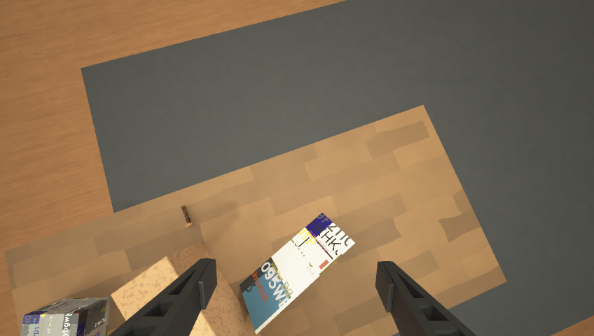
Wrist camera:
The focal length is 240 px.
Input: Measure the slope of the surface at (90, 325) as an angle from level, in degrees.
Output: 90 degrees
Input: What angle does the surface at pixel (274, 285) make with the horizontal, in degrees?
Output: 52 degrees
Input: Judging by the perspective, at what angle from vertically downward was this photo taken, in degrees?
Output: 10 degrees
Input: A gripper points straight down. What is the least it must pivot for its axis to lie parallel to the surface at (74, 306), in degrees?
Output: 0 degrees
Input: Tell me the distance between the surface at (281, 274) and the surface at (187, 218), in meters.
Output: 0.137 m
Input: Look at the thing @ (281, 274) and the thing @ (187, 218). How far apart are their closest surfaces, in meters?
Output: 0.094 m
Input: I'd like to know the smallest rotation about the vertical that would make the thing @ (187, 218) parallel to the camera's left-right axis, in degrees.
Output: 67 degrees
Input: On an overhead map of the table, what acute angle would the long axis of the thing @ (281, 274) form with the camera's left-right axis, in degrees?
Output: 40 degrees
